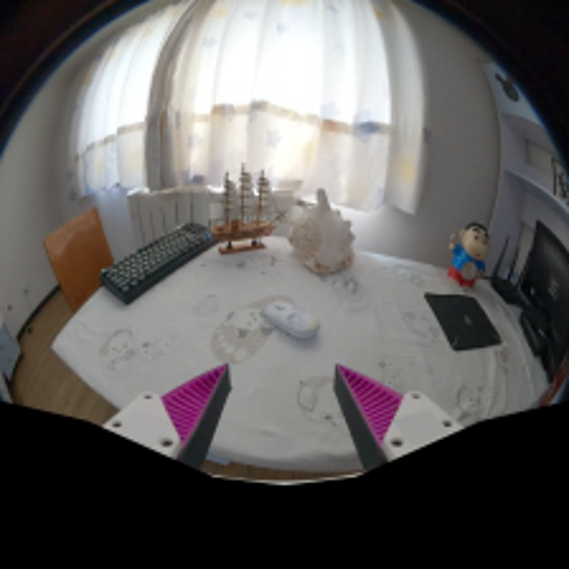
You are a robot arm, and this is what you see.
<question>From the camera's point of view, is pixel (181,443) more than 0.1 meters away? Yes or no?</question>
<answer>no</answer>
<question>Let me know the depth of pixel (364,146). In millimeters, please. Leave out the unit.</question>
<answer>592</answer>
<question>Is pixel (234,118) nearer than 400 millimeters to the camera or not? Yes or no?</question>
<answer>no</answer>
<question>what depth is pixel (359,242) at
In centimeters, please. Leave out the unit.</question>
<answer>92.8</answer>
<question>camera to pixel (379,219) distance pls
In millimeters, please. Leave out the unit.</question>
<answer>849</answer>
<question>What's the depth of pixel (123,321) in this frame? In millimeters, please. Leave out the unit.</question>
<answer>336</answer>
